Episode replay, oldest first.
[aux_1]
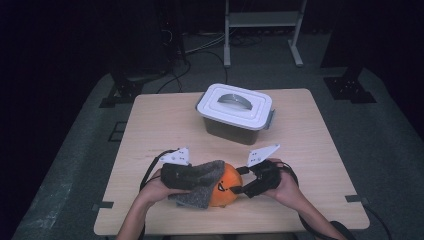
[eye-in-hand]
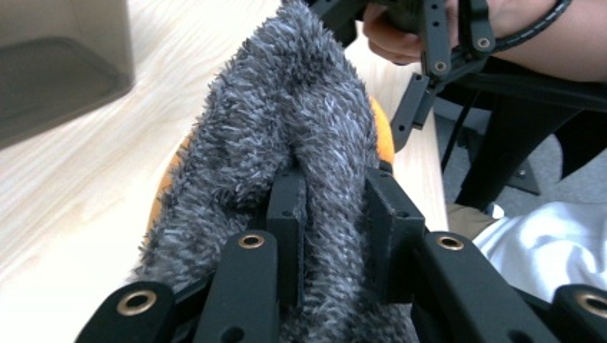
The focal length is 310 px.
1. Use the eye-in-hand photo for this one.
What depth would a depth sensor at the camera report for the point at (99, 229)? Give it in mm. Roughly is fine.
194
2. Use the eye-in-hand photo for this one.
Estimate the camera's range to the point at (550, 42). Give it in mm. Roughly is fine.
311
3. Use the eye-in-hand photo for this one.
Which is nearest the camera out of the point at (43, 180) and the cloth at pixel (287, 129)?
cloth at pixel (287, 129)
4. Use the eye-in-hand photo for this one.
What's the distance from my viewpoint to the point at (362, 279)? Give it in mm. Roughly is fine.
83
